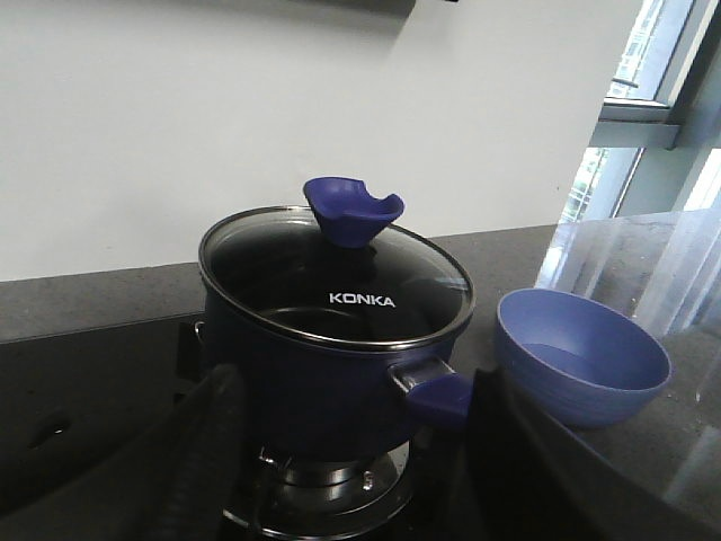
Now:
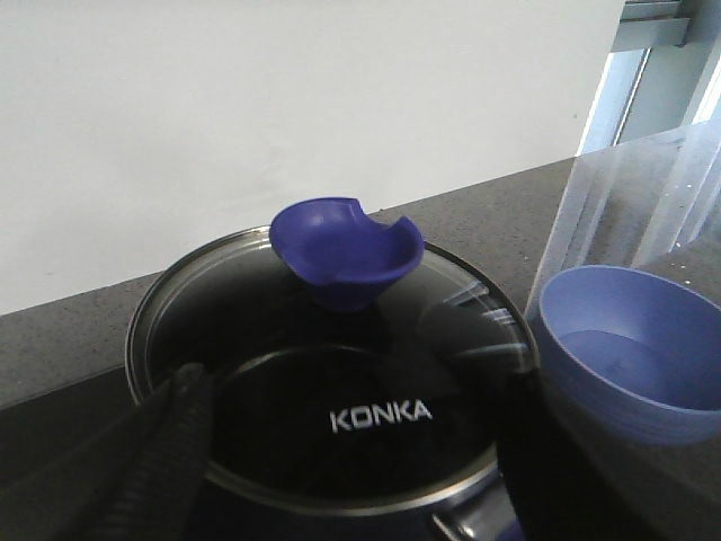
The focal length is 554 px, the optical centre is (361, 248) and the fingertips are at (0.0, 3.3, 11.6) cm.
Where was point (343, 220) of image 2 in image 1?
[352, 191]
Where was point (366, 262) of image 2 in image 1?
[364, 210]
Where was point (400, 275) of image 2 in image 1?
[385, 219]
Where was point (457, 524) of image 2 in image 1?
[405, 376]
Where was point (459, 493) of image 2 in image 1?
[407, 351]
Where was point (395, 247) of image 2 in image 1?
[385, 208]
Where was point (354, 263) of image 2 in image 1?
[356, 209]
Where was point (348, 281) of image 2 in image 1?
[351, 215]
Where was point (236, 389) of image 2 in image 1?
[267, 287]
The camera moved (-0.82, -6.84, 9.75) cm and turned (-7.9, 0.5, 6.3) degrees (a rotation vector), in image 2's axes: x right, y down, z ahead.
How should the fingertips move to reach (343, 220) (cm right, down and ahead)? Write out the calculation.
Same point in image 1: (352, 191)
Lens distortion: small
Corrected for the turn = (352, 191) rotated by (7.9, -0.5, -6.3) degrees = (336, 114)
Disparity in y = 114 - 220 = -106 px
Pixels from centre = 114 - 248 = -134 px
Depth = (focal length * move down - pixels from centre * move ahead) / disparity = (554 * (-6.84) - (-134) * 9.75) / (-106) = (-3789.36 - (-1306.5)) / (-106) = -2482.86 / (-106) = 23.4 cm
Right of the camera = (x - centre x) * depth / focal length = (343 - 361) * 23.4 / 554 = -0.8 cm
Down from the camera = (y - centre y) * depth / focal length = (220 - 248) * 23.4 / 554 = -1.2 cm
From the fingertips = (right, down, depth) - fingertips = (-0.8, -1.2, 23.4) - (0.0, 3.3, 11.6) = (-0.8, -4.5, 11.8) cm
Would the fingertips close on that exact spot? no
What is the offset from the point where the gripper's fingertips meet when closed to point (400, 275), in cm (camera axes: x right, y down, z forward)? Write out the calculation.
Same point in image 1: (385, 219)
Lens distortion: small
Corrected for the turn = (385, 219) rotated by (7.9, -0.5, -6.3) degrees = (373, 139)
Disparity in y = 139 - 275 = -136 px
Pixels from centre = 139 - 248 = -109 px
Depth = (focal length * move down - pixels from centre * move ahead) / disparity = (554 * (-6.84) - (-109) * 9.75) / (-136) = (-3789.36 - (-1062.75)) / (-136) = -2726.61 / (-136) = 20.0 cm
Right of the camera = (x - centre x) * depth / focal length = (400 - 361) * 20.0 / 554 = 1.4 cm
Down from the camera = (y - centre y) * depth / focal length = (275 - 248) * 20.0 / 554 = 1.0 cm
From the fingertips = (right, down, depth) - fingertips = (1.4, 1.0, 20.0) - (0.0, 3.3, 11.6) = (1.4, -2.3, 8.4) cm
Would the fingertips close on that exact spot? no
